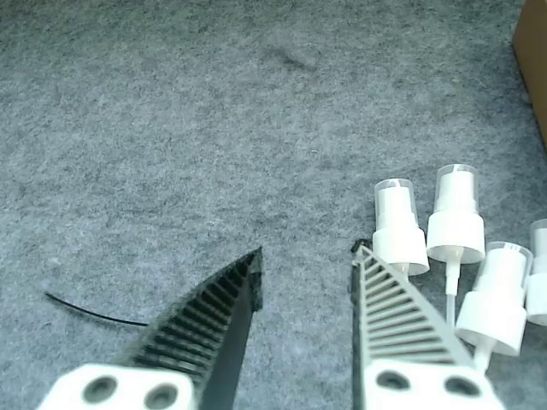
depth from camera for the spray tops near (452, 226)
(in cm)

16.2 centimeters

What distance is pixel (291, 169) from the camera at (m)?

0.208 meters

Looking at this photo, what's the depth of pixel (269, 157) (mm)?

214 millimeters

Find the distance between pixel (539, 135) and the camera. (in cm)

19.1 centimeters

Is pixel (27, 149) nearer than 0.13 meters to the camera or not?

No

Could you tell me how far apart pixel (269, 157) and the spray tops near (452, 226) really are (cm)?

9.9 centimeters

